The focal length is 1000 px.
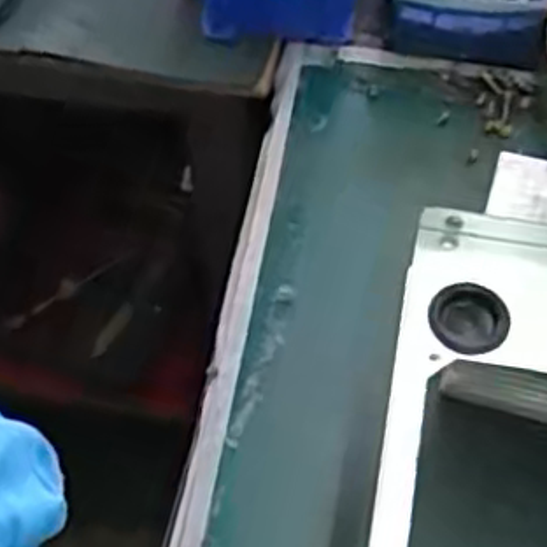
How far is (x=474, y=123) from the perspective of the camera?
1.868 feet

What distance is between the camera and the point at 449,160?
0.55m

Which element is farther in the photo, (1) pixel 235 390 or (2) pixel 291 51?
(2) pixel 291 51

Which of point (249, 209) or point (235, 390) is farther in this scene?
point (249, 209)

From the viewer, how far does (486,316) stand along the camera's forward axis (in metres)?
0.37

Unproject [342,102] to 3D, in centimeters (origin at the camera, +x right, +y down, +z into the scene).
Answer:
(4.1, -10.1, 58.1)

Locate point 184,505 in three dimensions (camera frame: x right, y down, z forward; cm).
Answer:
(-3.8, 10.1, 45.3)

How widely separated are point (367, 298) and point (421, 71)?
171 mm

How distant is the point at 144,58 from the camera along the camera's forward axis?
0.61 metres

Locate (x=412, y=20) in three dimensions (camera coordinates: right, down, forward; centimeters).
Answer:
(8.4, -15.2, 58.3)

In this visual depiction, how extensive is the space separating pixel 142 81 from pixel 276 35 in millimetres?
87

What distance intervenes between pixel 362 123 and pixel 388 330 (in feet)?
0.45

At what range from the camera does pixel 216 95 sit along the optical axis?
61.6 centimetres

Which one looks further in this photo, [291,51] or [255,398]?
[291,51]

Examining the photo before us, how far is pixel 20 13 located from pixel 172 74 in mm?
104

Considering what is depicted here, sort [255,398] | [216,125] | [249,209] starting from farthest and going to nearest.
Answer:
1. [216,125]
2. [249,209]
3. [255,398]

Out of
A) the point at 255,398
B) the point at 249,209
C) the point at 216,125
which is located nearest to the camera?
the point at 255,398

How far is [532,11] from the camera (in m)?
0.57

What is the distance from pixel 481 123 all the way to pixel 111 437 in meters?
0.58

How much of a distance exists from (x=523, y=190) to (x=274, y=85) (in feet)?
0.80

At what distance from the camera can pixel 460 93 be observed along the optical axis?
1.928 ft

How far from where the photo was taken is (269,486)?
45.7 cm

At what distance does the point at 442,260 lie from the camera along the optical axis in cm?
39.2
